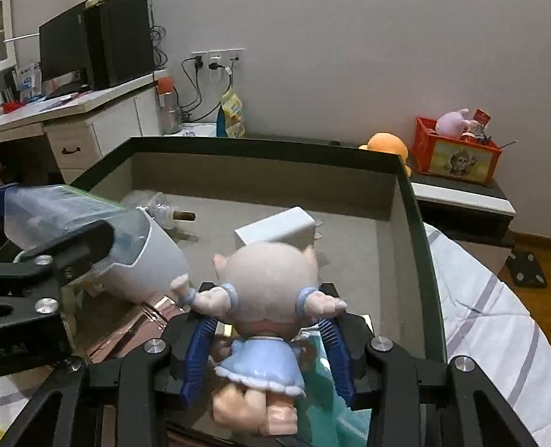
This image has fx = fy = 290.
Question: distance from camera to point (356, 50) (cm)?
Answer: About 95.2 centimetres.

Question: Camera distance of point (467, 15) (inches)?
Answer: About 28.3 inches.

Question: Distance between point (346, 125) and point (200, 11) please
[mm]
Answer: About 808 millimetres.

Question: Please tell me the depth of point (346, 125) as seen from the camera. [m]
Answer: About 1.154 metres.

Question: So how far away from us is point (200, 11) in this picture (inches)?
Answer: About 38.0 inches.

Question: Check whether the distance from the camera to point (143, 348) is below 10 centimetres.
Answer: Yes.

